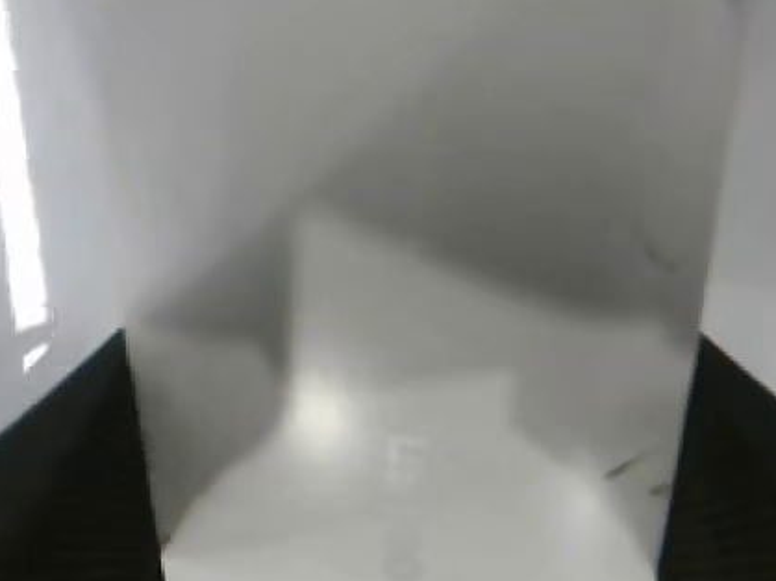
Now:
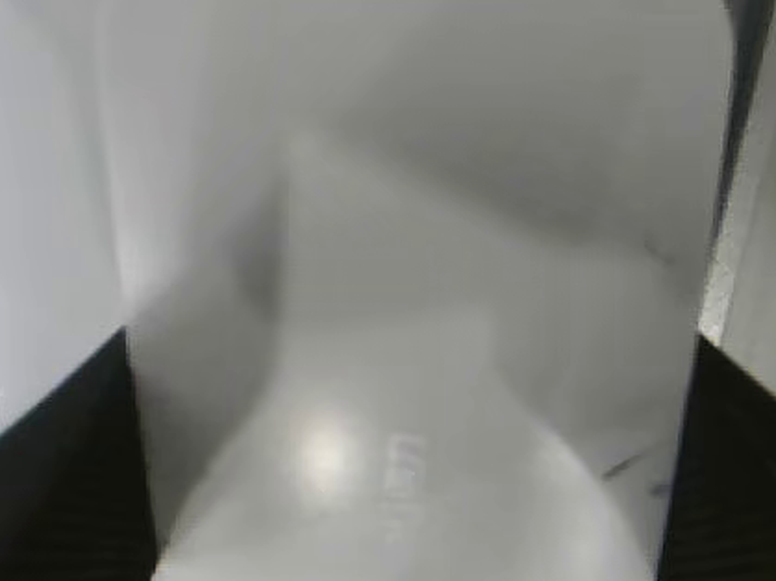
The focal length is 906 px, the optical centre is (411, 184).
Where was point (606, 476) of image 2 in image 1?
moved
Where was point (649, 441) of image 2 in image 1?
moved
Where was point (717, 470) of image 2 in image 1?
on the gripper
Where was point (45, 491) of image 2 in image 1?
on the gripper
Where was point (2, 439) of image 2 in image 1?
on the gripper
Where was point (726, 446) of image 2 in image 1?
on the gripper
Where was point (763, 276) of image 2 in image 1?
out of view
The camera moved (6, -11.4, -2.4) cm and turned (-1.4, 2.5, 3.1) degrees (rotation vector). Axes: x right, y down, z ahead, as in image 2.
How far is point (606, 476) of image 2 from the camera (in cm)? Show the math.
In image 1: it moved, so can't triangulate
Estimated depth ≈ 10.3 cm
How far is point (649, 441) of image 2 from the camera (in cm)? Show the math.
In image 1: it moved, so can't triangulate
Estimated depth ≈ 10.0 cm
